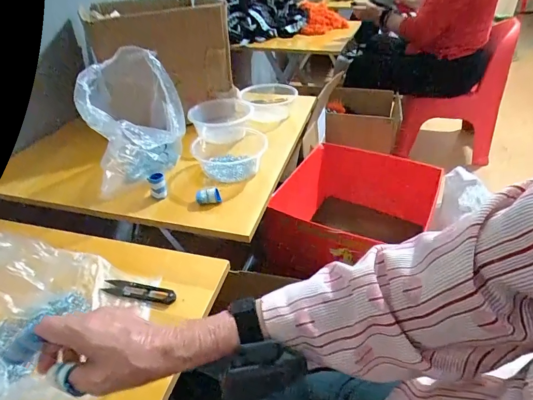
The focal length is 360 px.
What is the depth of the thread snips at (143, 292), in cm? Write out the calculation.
Endpoints: (102, 288), (174, 301)
Real size ~ 9.6 cm
Apparent size = sqrt((174 - 102)**2 + (301 - 288)**2) = 73 px
Depth = focal length * real size / apparent size = 360 * 9.6 / 73 = 47.3 cm
